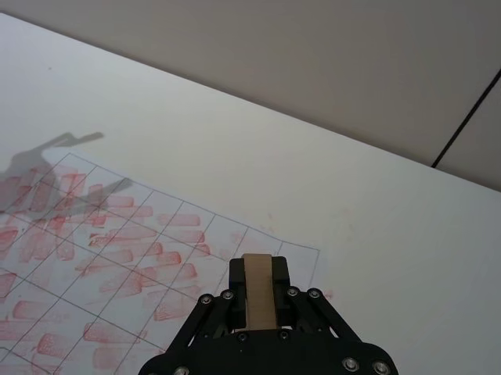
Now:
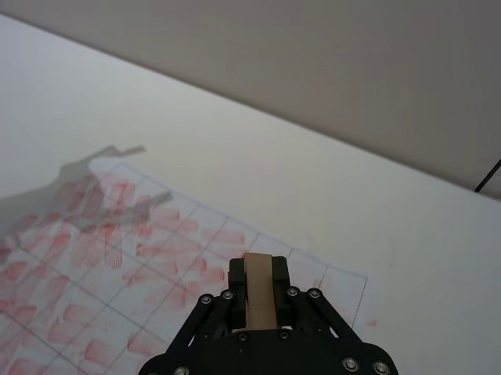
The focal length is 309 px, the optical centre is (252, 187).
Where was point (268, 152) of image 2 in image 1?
[223, 134]
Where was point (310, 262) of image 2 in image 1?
[266, 240]
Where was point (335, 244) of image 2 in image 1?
[291, 221]
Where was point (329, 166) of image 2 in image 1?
[286, 144]
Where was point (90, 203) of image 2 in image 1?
[38, 196]
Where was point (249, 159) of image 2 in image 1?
[204, 142]
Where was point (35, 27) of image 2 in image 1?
out of view
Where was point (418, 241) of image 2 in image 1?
[370, 212]
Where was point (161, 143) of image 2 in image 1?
[113, 130]
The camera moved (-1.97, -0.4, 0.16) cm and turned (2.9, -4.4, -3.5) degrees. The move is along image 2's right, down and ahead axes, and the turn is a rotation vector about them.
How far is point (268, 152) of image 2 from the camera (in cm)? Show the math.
Match in image 1: (223, 134)
Lens distortion: small
Corrected for the turn = (223, 134) rotated by (-2.9, 4.4, 3.5) degrees = (250, 149)
Disparity in x = 250 - 268 = -18 px
Pixels from centre = 250 - 252 = -2 px
Depth = (focal length × move right - pixels from centre × move ahead) / disparity = (309 × (-1.97) - (-2) × 0.16) / (-18) = (-608.73 - (-0.32)) / (-18) = -608.41 / (-18) = 33.8 cm
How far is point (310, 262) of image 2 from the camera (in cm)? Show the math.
Match in image 1: (266, 240)
Lens distortion: small
Corrected for the turn = (266, 240) rotated by (-2.9, 4.4, 3.5) degrees = (286, 258)
Disparity in x = 286 - 310 = -24 px
Pixels from centre = 286 - 252 = 34 px
Depth = (focal length × move right - pixels from centre × move ahead) / disparity = (309 × (-1.97) - 34 × 0.16) / (-24) = (-608.73 - 5.44) / (-24) = -614.17 / (-24) = 25.6 cm
